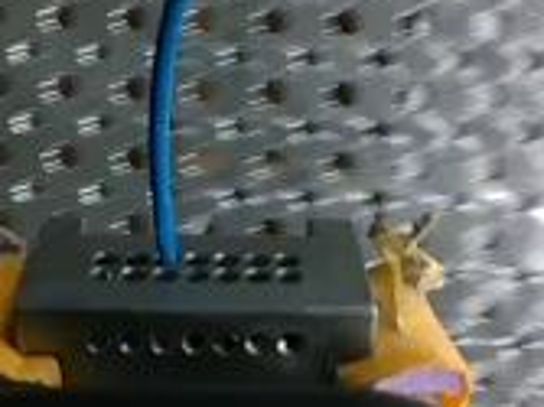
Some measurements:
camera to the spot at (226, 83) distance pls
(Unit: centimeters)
about 29.0 cm
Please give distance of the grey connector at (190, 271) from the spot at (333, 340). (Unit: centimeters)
about 2.1 cm
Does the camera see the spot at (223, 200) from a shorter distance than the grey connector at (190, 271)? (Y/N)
N
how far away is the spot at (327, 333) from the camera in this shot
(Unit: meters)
about 0.123 m
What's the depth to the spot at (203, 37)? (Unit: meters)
about 0.289 m
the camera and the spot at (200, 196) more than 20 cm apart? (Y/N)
Y
